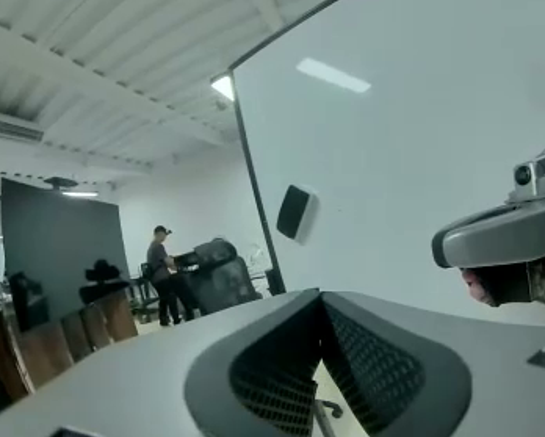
Input: If I'm looking through this camera, how far away is the whiteboard @ (453,69)? I need it in cm. Number only.
Output: 28.4
Input: Tell me which of the spot at (213,180) and the spot at (404,19) is more distant from the lens.
Output: spot at (213,180)
Input: Of the two, the spot at (171,185) and the spot at (138,2), which is closest to the camera?
Output: spot at (138,2)
